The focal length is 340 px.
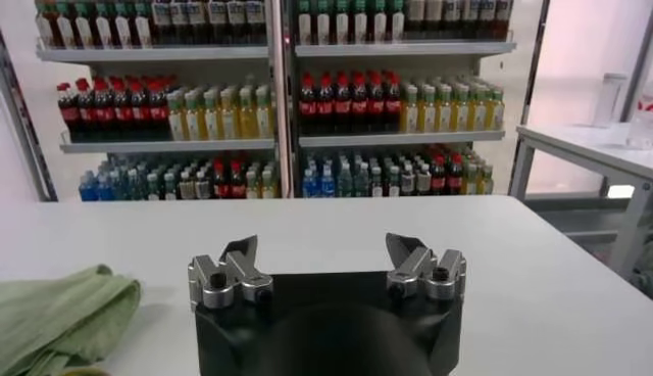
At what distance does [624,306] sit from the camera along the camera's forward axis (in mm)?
363

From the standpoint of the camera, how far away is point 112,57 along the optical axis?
131.2 centimetres

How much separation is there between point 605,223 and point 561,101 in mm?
828

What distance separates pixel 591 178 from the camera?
227.3 centimetres

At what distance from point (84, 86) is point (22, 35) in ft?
3.27

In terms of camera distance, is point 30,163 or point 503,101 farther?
point 30,163

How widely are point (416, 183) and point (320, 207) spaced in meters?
0.99

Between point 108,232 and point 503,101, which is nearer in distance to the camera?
point 108,232

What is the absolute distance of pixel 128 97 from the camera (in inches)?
53.91

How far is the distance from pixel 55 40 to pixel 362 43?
120.1cm

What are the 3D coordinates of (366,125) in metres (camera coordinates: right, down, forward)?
(0.156, -0.286, 1.448)

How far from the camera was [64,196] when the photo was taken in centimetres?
218.6

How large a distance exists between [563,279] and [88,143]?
5.383 feet

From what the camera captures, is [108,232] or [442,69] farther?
[442,69]

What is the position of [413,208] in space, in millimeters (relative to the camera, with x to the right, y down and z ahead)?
(147, 29, 596)

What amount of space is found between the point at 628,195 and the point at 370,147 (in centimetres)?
193.5

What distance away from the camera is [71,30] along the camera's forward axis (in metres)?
1.29

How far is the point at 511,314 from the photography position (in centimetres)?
35.3

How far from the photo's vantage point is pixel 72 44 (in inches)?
51.59

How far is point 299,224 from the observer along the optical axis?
547mm

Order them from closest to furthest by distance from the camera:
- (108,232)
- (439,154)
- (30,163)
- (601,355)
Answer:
1. (601,355)
2. (108,232)
3. (439,154)
4. (30,163)

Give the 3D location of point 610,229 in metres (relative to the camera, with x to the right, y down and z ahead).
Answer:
(1.730, 0.229, 2.068)

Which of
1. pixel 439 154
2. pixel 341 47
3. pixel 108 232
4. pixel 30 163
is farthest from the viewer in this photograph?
pixel 30 163
